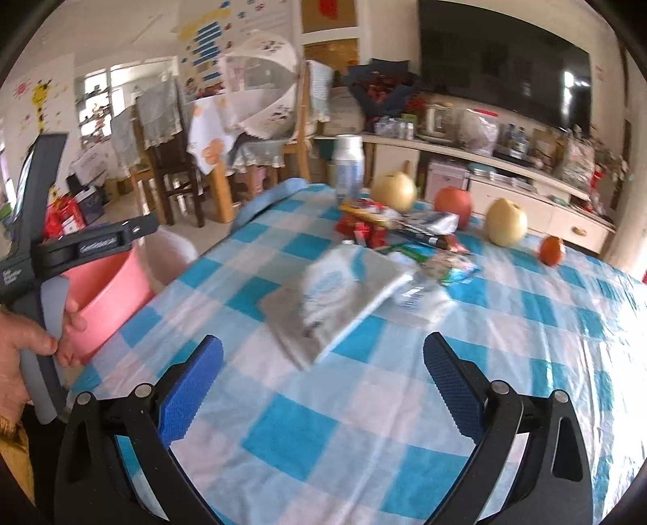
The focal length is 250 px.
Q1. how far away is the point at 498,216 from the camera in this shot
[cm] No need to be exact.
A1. Roughly 32 centimetres.

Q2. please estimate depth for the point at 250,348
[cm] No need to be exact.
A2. The depth is 22 centimetres.

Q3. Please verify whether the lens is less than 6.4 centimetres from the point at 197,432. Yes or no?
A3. No

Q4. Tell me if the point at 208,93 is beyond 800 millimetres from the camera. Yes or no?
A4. Yes

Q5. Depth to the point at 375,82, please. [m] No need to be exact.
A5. That's 1.13 metres.

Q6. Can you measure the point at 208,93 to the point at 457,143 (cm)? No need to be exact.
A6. Looks like 183 centimetres.

